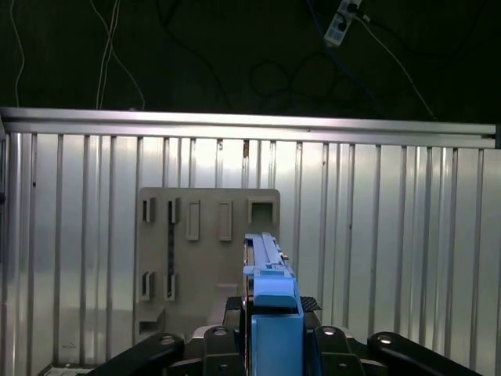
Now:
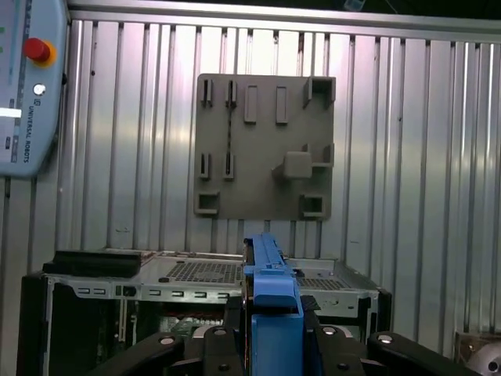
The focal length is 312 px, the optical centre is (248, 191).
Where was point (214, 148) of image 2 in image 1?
[157, 267]
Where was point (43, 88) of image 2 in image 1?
out of view
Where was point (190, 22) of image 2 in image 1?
[131, 132]
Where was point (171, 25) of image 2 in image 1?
[112, 136]
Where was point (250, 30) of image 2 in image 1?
[193, 139]
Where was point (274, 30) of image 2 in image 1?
[217, 139]
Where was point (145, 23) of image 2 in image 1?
[85, 135]
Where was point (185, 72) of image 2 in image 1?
[127, 185]
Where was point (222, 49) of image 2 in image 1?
[165, 160]
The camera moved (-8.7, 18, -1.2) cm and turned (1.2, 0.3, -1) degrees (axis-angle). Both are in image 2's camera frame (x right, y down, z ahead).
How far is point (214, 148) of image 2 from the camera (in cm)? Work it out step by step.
Match in image 1: (157, 267)
Lens distortion: small
Without the rotation = (157, 267) rotated by (-1.2, -0.3, 1) degrees = (153, 272)
Disparity in y = 272 - 148 = 124 px
Pixels from centre = 272 - 191 = 81 px
Depth = (focal length × move down - pixels from centre × move ahead) / disparity = (312 × 18 - 81 × (-1.2)) / 124 = (5616 - (-97.2)) / 124 = 5713.2 / 124 = 46.1 cm
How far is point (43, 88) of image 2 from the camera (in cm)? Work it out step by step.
Match in image 1: out of view, so can't triangulate
Estimated depth ≈ 43.3 cm
